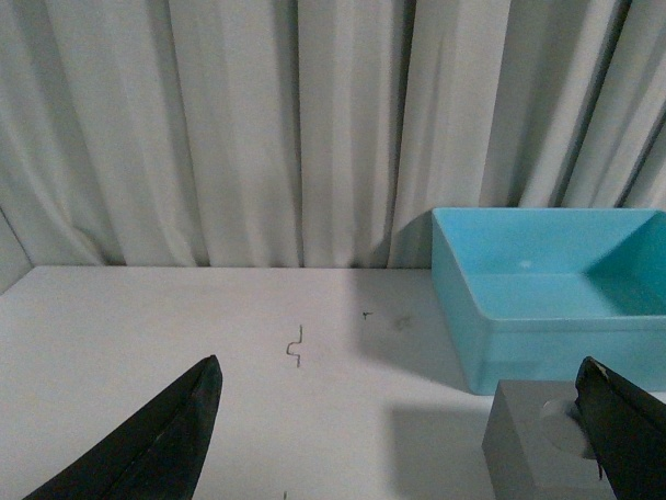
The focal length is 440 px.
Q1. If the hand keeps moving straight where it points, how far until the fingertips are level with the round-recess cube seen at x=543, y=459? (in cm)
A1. Roughly 10.2 cm ahead of the tips.

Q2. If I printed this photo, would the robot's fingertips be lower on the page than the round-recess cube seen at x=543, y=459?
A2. No.

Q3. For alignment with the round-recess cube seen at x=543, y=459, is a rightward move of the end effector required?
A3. yes

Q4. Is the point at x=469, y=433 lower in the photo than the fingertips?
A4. Yes.

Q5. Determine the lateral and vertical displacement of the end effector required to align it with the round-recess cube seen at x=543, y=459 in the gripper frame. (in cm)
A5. Move the gripper 11.5 cm right and 17.5 cm down.

